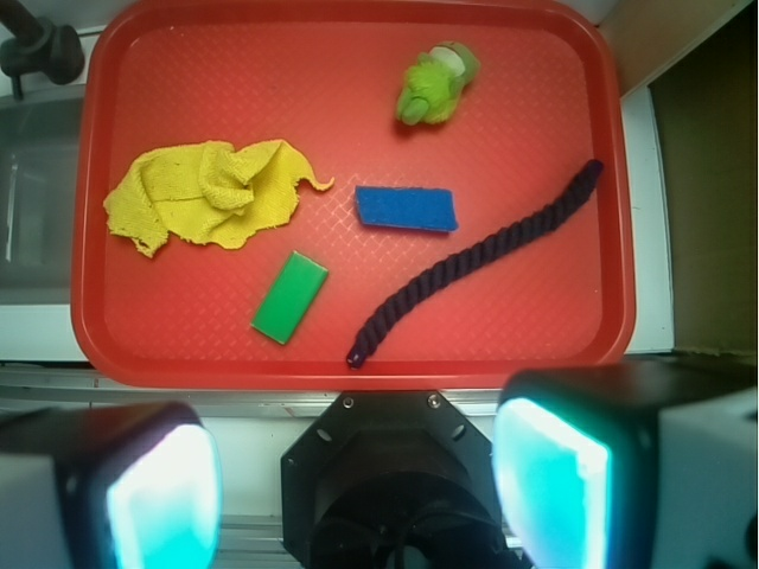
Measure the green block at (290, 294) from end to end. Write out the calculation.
True span ~ 5.9 cm
Edges: (267, 334), (311, 261)
Span in pixels = sqrt((311 - 267)**2 + (334 - 261)**2) = 85 px
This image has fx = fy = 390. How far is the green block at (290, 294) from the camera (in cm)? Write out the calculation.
Distance = focal length * true span / span in pixels = 390 * 5.9 / 85 = 27.1 cm
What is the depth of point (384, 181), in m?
0.29
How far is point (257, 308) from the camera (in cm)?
28.4
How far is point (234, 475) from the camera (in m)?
0.28
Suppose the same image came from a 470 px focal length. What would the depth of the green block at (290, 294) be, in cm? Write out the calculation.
Distance = focal length * true span / span in pixels = 470 * 5.9 / 85 = 32.6 cm
